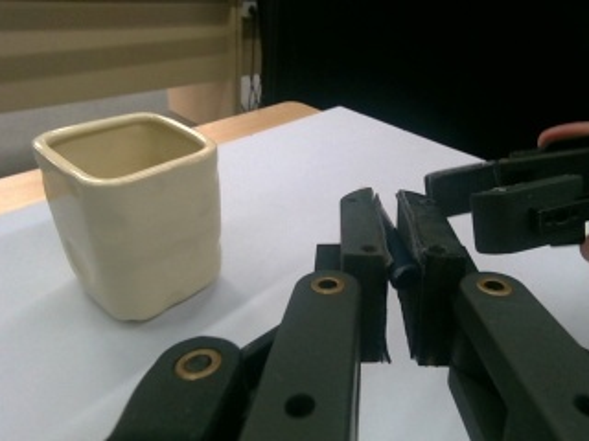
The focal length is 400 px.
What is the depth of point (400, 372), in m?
0.26
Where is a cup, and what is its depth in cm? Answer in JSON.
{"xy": [127, 164], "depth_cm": 27.4}
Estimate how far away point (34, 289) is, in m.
0.27
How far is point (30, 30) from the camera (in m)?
1.22
